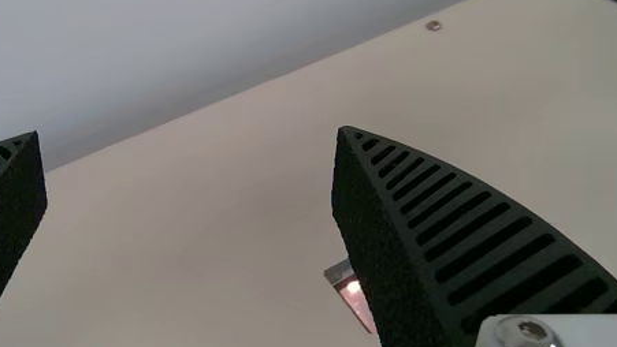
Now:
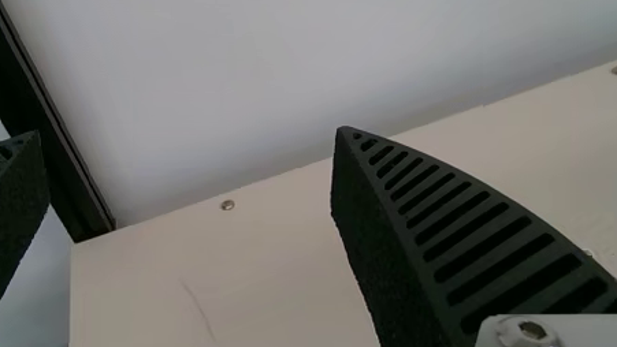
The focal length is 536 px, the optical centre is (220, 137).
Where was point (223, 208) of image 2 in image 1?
out of view
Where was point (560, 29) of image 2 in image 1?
out of view
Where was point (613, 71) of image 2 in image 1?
[428, 27]
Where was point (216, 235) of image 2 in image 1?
out of view
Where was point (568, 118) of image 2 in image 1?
[384, 80]
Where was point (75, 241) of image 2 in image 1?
out of view
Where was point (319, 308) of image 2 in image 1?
[102, 337]
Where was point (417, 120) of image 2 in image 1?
[234, 88]
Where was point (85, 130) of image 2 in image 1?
out of view
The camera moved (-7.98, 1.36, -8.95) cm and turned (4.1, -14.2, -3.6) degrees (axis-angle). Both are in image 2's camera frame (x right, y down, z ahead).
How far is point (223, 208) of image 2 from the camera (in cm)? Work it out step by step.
Same point in image 1: out of view, so can't triangulate
Depth ~ 55.4 cm
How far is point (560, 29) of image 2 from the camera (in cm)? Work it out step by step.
Same point in image 1: out of view, so can't triangulate
Depth ~ 60.3 cm
